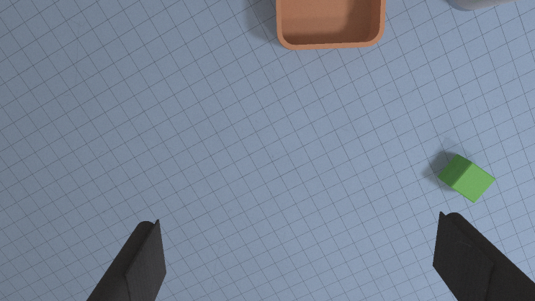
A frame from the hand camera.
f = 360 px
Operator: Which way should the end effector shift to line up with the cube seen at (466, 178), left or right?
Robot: Right
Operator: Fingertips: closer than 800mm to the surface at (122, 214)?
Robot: Yes
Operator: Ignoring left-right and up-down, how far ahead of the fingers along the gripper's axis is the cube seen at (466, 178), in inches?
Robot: 10.4in
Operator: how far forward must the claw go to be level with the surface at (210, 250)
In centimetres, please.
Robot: 30.3cm
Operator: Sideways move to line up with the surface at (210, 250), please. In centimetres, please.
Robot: Left by 8.7cm
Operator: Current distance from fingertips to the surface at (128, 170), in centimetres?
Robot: 37.4cm
